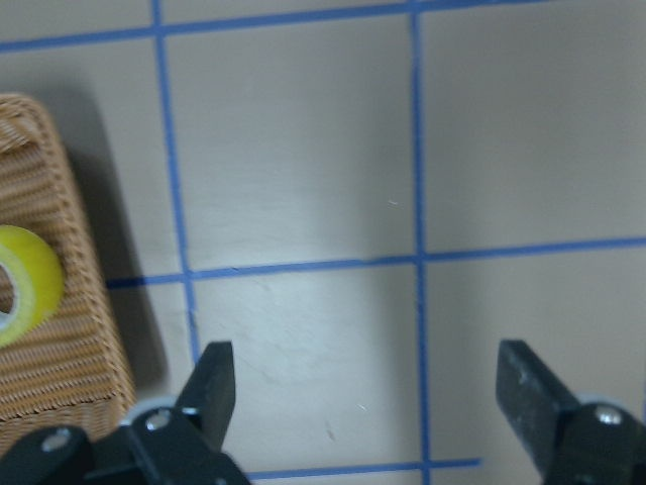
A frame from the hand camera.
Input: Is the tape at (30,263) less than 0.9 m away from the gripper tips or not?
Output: Yes.
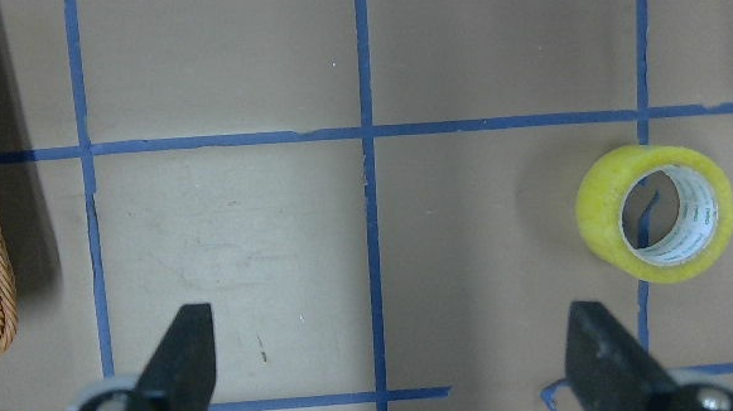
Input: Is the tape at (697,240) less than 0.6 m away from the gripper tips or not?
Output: Yes.
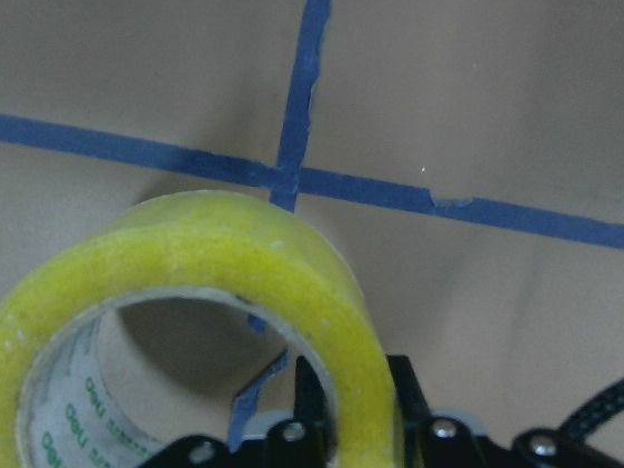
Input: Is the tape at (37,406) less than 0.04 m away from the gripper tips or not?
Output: No.
